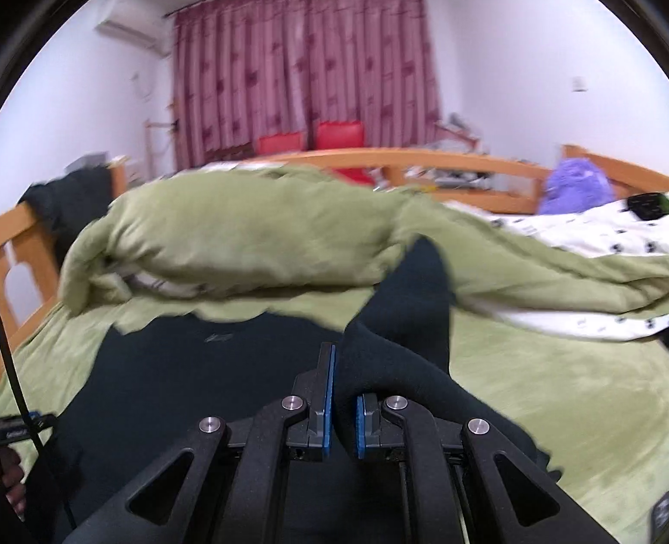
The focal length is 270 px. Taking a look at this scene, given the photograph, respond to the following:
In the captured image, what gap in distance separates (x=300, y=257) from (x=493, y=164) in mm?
811

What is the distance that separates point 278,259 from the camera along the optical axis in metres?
0.47

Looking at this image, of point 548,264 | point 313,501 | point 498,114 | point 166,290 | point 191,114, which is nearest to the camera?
point 313,501

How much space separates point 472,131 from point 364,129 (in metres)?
0.82

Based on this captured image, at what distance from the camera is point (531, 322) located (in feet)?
1.17

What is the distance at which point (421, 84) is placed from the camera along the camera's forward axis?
176.8 cm

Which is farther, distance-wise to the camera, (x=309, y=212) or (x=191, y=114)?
(x=191, y=114)

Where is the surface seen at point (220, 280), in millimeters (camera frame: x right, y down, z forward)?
(-223, 16, 486)

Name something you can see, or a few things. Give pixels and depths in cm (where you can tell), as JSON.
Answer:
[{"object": "sweatshirt", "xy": [188, 377], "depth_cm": 32.1}, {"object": "purple plush", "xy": [575, 188]}]

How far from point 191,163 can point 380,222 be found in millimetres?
2201

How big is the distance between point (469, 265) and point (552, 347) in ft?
0.67

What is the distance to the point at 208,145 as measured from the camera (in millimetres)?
1922

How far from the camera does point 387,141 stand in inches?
79.14

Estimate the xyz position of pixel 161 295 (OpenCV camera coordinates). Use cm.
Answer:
(-42.9, 5.2, 55.7)

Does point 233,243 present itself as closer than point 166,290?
Yes

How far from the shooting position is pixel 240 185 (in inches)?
20.51

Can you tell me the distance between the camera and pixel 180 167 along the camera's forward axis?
2.01 metres

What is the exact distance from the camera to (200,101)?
5.730 ft
